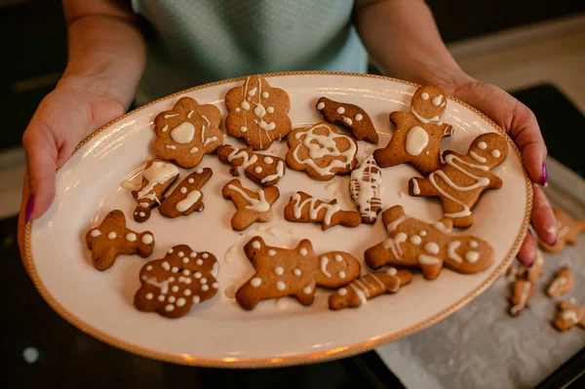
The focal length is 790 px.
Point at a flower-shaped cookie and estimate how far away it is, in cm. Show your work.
Pixel: (257, 113)
Opposite edges: (244, 82), (272, 141)
Apparent span = √((272 - 244)² + (141 - 82)²) = 65 px
True span ≈ 5.2 cm
Depth = focal length × true span / apparent span = 790 × 5.2 / 65 = 63.2 cm
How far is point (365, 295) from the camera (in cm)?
52.3
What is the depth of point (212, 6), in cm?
62.5
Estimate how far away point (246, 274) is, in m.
0.552
